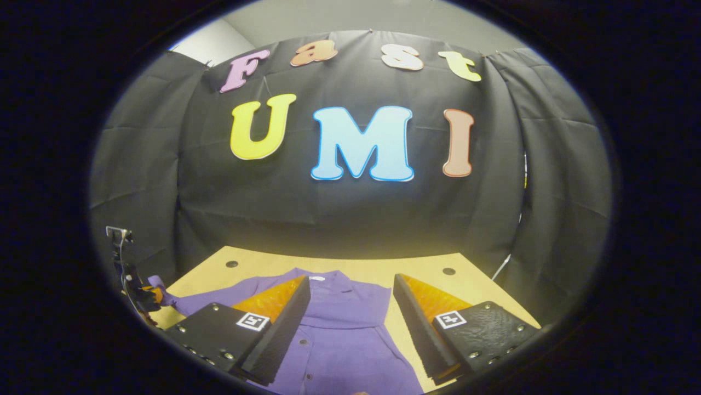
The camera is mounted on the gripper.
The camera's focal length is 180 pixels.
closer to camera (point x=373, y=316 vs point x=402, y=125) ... point x=373, y=316
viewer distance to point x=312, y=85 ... 545 millimetres
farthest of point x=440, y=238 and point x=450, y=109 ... point x=440, y=238
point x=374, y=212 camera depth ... 611 millimetres
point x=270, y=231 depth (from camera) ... 640 millimetres
